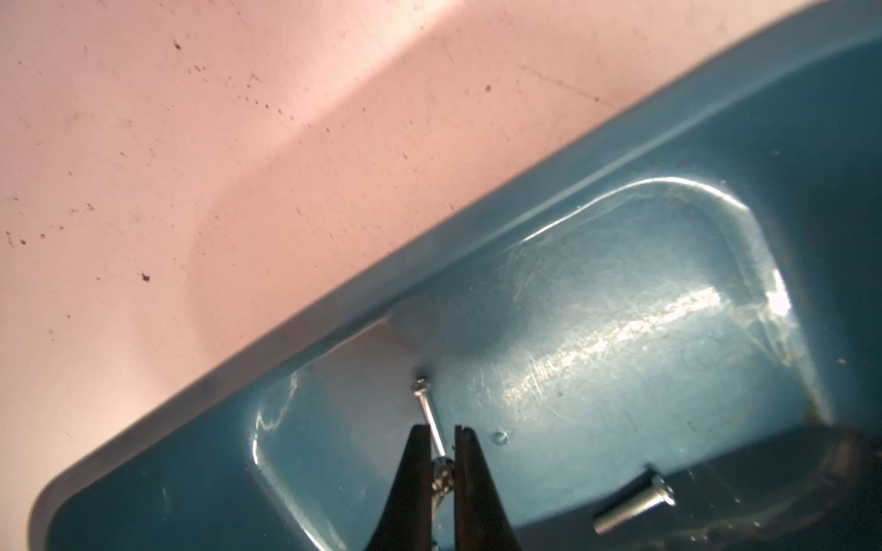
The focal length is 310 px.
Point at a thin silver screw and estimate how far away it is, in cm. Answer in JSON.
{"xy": [657, 494], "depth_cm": 12.3}
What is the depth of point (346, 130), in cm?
10.9
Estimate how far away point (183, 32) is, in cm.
10.9
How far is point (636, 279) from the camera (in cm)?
10.5
